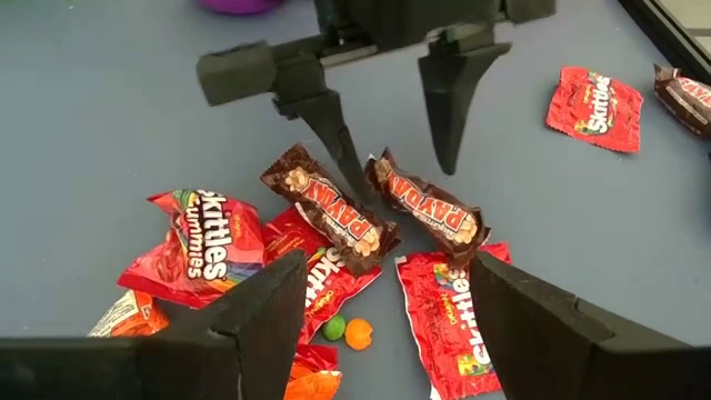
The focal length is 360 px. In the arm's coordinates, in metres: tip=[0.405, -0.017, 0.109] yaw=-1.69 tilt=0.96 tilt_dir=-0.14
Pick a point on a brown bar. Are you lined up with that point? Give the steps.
Brown bar: pixel (430, 211)
Spot straight below the gripper: (371, 346)
Error right in the picture ≈ 0.033 m
Error up in the picture ≈ 0.067 m
Picture right, in the arm's axes = (cos(yaw), sin(yaw)) = (cos(-1.69), sin(-1.69)) = (-0.119, -0.993)
Picture up, in the arm's axes = (-sin(yaw), cos(yaw)) = (0.993, -0.119)
Move = error right · picture right + error up · picture up = 0.033 · (-0.119, -0.993) + 0.067 · (0.993, -0.119) = (0.063, -0.041) m
New position = tip + move = (0.405, -0.017) + (0.063, -0.041) = (0.468, -0.058) m
Distance to move = √(0.063² + (-0.041)²) = 0.075 m
Lined up (within 0.02 m)? 0.075 ≥ 0.02, so no
